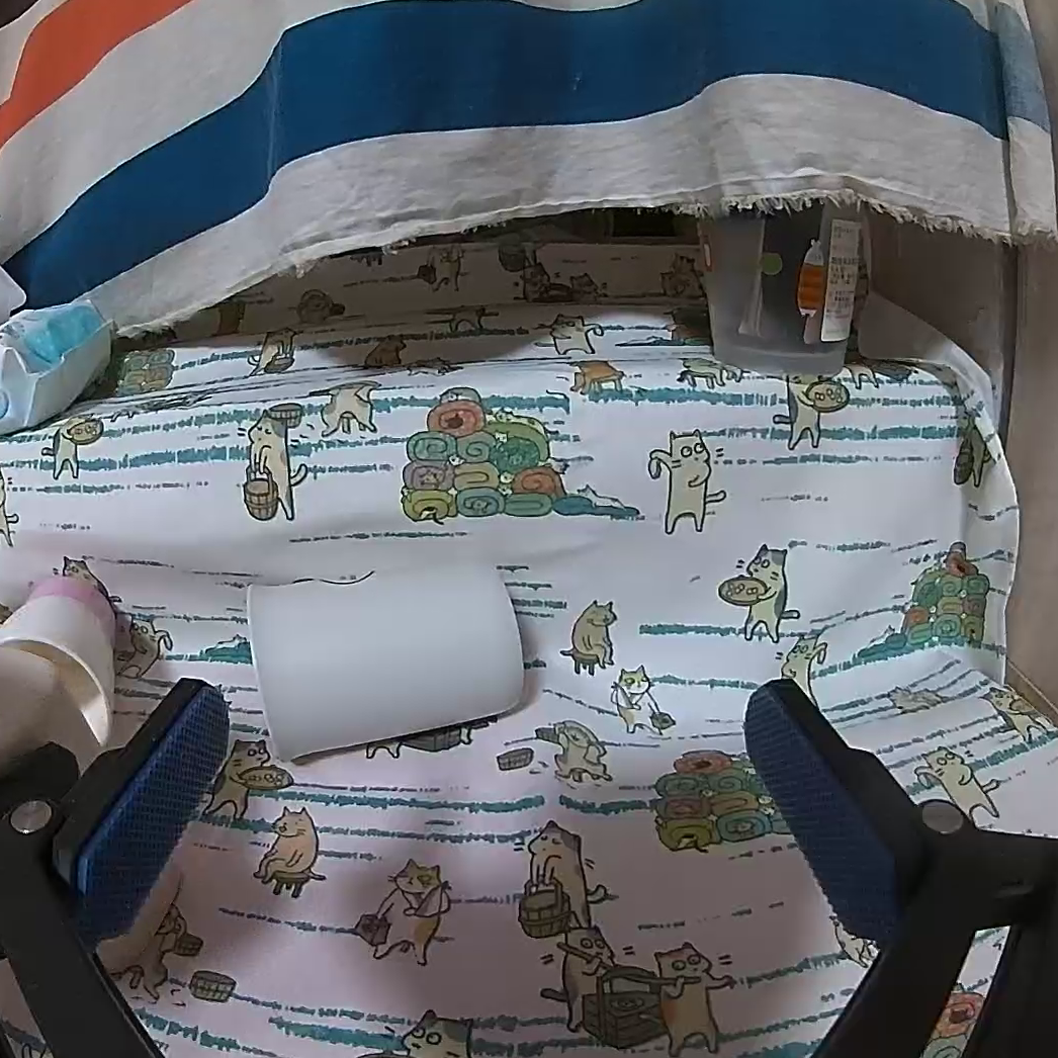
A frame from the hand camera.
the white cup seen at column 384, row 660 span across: 0.075 m
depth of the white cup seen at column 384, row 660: 0.240 m
